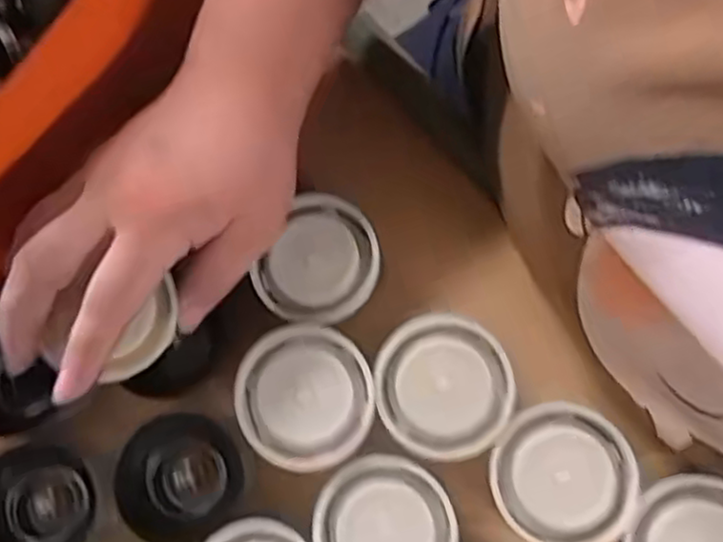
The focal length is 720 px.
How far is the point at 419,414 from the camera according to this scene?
32.2 centimetres

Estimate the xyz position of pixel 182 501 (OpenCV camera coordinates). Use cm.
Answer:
(-8.8, 11.3, 35.3)

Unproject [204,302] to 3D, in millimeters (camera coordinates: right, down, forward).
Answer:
(-72, 15, 328)

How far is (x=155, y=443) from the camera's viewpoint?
36.1 centimetres

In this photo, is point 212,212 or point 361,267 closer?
point 212,212

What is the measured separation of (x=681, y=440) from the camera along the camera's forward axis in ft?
1.06

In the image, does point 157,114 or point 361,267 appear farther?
point 361,267

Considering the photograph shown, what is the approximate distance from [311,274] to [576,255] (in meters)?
0.12

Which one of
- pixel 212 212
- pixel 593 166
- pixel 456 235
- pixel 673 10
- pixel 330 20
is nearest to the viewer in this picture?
pixel 673 10

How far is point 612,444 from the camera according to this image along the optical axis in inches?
12.85

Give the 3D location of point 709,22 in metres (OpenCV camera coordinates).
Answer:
(0.094, -0.067, 0.194)

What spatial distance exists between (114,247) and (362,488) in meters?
0.15

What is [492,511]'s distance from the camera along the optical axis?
35.1 centimetres

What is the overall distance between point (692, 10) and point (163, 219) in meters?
0.20

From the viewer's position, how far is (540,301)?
0.38 m

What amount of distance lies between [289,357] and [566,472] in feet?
0.44

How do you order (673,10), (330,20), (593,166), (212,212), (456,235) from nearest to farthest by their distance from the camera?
(673,10) < (593,166) < (212,212) < (330,20) < (456,235)

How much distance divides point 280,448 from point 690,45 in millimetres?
231

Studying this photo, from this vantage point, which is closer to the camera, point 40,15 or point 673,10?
point 673,10

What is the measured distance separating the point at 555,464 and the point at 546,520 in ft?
0.08

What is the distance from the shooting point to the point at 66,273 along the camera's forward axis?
0.30 m

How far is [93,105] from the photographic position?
38.3 cm

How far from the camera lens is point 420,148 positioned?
407 millimetres
